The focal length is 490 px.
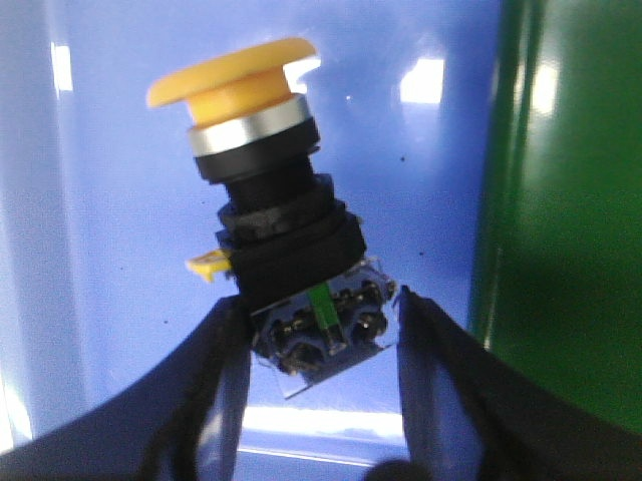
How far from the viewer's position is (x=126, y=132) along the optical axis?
230mm

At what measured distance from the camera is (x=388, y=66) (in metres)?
0.205

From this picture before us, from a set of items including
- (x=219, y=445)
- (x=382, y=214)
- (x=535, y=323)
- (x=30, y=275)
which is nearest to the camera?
(x=219, y=445)

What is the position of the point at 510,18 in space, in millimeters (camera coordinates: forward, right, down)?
(145, 55, -58)

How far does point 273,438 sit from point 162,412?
0.202 meters

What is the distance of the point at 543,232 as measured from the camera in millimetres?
152

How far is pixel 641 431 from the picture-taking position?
0.166 meters

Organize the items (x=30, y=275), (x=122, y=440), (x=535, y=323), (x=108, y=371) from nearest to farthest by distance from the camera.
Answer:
(x=122, y=440)
(x=535, y=323)
(x=30, y=275)
(x=108, y=371)

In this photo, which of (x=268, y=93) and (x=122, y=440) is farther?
(x=268, y=93)

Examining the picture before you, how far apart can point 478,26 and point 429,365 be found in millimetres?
146

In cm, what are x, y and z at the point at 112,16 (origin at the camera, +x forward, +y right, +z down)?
(21.6, -9.1, -8.8)

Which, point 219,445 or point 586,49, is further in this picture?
point 586,49

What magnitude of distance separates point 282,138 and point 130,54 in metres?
0.145

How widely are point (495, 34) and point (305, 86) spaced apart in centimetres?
7.9

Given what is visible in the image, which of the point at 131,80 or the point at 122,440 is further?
the point at 131,80

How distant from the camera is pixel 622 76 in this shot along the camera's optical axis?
0.136m

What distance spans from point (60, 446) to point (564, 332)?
0.148m

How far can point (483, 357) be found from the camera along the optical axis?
90 mm

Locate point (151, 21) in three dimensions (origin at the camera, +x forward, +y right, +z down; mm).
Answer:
(214, -73, -85)

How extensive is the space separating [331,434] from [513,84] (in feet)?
0.616

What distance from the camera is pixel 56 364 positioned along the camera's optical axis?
25.7cm

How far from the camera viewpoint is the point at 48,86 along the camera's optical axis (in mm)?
225

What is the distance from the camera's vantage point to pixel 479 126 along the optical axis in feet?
0.671
